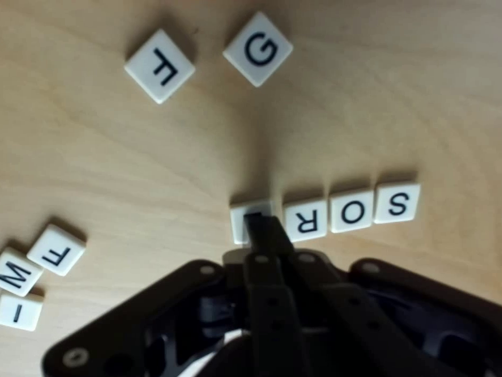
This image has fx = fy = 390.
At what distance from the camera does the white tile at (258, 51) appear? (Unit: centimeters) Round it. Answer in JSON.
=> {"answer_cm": 14}
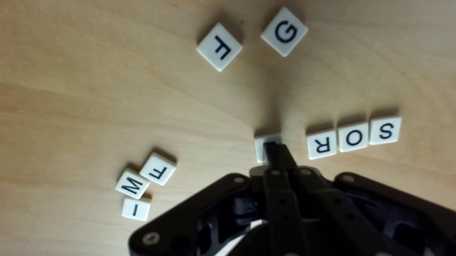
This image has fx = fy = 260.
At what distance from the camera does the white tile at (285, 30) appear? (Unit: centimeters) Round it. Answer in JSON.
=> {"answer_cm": 14}
